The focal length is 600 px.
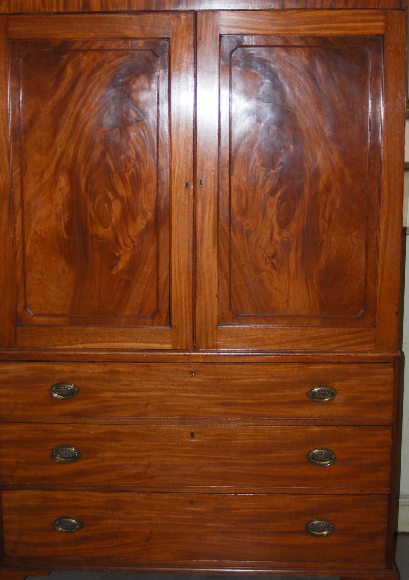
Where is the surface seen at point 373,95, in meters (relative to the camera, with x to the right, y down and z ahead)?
(0.55, -0.63, 1.97)

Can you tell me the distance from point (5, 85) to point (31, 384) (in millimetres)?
1012

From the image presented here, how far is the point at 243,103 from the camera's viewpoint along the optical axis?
1961mm

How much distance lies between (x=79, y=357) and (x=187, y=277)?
1.52 feet

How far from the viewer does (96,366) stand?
2069mm

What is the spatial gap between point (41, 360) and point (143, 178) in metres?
0.72

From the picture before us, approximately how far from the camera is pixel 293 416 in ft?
6.79

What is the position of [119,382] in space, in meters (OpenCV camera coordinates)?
(-0.29, 0.32, 2.07)

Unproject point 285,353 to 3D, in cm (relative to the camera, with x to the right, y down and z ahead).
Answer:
(27, 22, 206)

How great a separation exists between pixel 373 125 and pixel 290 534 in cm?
142

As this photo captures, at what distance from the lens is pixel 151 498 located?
2.10m

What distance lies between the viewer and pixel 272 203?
201cm

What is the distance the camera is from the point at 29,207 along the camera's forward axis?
205 cm

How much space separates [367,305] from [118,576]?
143cm

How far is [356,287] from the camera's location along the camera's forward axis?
2053mm

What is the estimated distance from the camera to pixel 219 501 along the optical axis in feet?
6.87

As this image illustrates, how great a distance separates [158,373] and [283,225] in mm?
658

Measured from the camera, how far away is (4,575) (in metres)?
2.15
